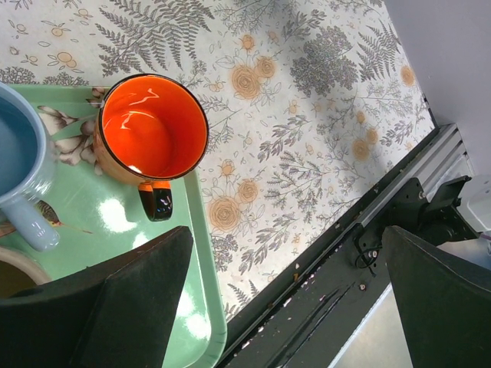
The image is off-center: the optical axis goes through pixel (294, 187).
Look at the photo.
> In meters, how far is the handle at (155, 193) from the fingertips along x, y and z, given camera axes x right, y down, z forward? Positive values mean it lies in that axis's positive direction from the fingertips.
(-0.113, -0.014, 0.125)
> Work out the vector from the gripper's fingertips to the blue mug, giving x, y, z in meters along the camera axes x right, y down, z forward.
(-0.235, -0.044, 0.124)
